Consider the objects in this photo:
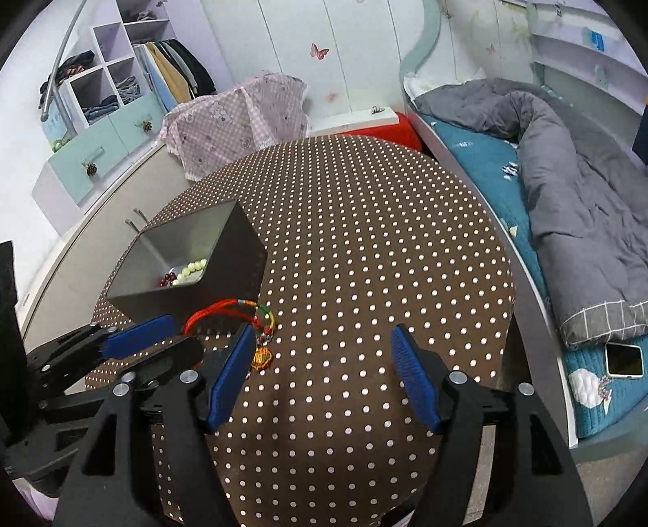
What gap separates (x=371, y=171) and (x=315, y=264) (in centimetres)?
16.0

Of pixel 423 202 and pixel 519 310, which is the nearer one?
pixel 423 202

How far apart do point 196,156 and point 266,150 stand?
2.765 ft

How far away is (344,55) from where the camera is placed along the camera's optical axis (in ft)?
3.934

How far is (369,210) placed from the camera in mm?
252

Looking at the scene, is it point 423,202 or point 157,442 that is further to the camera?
point 423,202

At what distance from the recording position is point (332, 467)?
11.1 centimetres

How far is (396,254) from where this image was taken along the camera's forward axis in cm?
20.5

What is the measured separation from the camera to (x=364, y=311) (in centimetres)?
17.8

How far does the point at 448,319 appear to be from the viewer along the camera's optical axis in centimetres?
15.5

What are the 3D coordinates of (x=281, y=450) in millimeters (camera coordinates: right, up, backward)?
(-26, -116, -124)

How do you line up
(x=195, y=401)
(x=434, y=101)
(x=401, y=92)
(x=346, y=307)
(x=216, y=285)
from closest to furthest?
(x=195, y=401)
(x=216, y=285)
(x=346, y=307)
(x=434, y=101)
(x=401, y=92)

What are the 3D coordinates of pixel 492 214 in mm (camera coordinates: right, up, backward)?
(491, 144, -606)

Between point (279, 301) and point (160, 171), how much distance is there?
1.090m

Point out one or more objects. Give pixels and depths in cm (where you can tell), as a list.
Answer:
- grey duvet (568, 181)
- brown polka-dot tablecloth (364, 243): 22.2 cm
- phone (625, 359)
- red cord (225, 308)

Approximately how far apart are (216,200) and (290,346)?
0.960 ft

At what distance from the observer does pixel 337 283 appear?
20.1cm

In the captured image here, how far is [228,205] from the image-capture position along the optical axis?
8.22 inches
